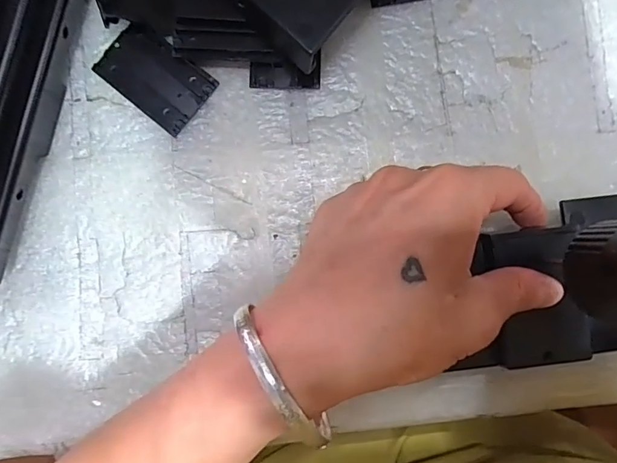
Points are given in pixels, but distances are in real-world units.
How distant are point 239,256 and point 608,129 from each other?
199 mm

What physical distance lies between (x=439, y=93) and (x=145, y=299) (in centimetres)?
18.2

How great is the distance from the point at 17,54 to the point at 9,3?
0.020 metres

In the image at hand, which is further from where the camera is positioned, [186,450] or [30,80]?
[30,80]

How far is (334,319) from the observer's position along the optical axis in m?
0.143

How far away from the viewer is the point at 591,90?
0.762 ft

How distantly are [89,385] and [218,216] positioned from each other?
4.10 inches

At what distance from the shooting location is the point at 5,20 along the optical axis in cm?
18.6

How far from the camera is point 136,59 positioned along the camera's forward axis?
0.228 m

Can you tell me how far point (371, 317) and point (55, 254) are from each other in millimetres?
171

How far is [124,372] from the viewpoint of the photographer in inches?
8.72

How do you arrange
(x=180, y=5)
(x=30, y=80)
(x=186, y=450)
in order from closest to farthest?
(x=186, y=450)
(x=30, y=80)
(x=180, y=5)

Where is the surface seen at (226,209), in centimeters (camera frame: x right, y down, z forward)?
(-4.1, -1.1, 22.7)

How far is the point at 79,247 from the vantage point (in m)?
0.227

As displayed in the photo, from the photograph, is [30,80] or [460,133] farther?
[460,133]

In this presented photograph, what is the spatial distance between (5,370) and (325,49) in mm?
224

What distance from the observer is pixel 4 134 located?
196 millimetres

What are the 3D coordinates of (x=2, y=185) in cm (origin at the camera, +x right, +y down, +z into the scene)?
(-13.6, -2.1, 20.0)

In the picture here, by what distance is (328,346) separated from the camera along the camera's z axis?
140 millimetres

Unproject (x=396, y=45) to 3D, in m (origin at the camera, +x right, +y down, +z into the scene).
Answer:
(0.045, -0.095, 0.232)

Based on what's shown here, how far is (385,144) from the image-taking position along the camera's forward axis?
22.9cm

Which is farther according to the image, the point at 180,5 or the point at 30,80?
the point at 180,5

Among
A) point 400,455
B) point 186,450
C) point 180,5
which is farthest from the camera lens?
point 400,455
